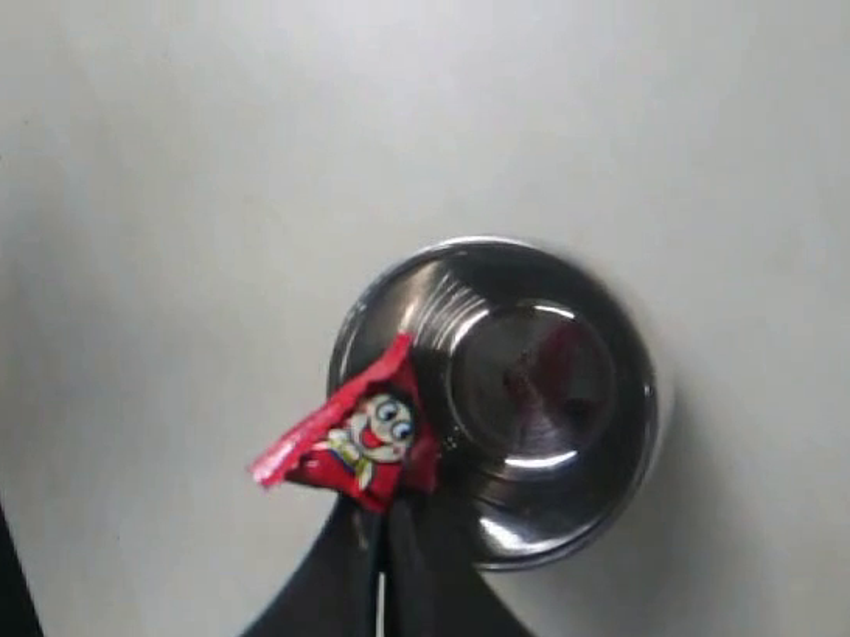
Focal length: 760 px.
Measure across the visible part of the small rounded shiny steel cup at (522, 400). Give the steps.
Actual size ≈ 6.2 cm
Endpoints: (407, 261), (616, 513)
Size in pixels = √((616 − 407)² + (513 − 261)²) = 327 px
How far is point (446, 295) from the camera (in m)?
0.173
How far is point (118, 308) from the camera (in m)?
0.271
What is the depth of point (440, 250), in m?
0.150
